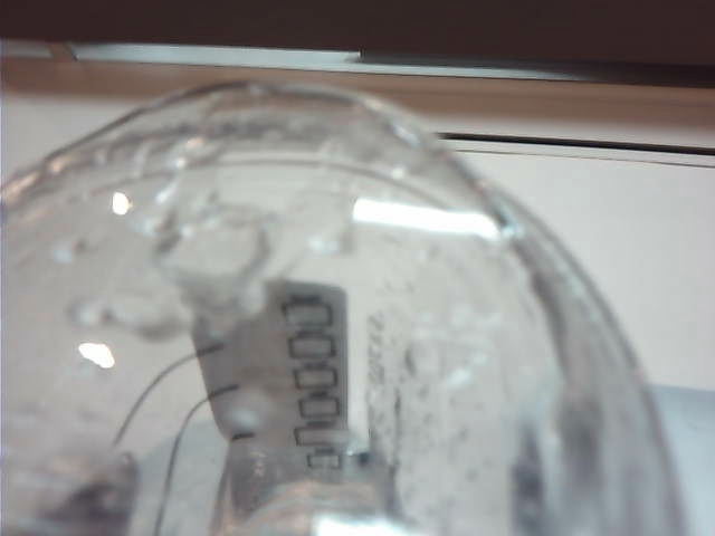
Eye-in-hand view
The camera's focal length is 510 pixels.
depth of pixel (565, 120)
Answer in centimeters. Number only.
39.9
Which of pixel (686, 156) and pixel (535, 333) is at the front, depth-wise?
pixel (535, 333)
What depth does the camera see pixel (684, 314) at (centimeters)? Number only.
22.3
Given pixel (618, 135) and pixel (463, 286), return the one farther from the camera.
pixel (618, 135)
Checking: how far is pixel (514, 305) from pixel (463, 286) (centimeters)? Number only.
2.6
Please determine how far apart pixel (565, 120) and pixel (684, 314) are. Answer in centimeters. Number only.
22.4
How far is pixel (618, 135) away from pixel (686, 156) (centimeters)? Number only.
4.9
What's the z-distance of pixel (514, 305) from the camera (centimeters)? Number only.
23.6
